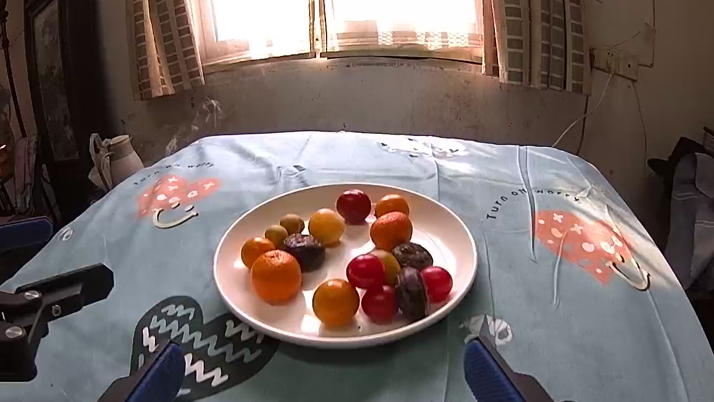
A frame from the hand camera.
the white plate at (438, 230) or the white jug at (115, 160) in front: the white plate
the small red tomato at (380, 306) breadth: 27 millimetres
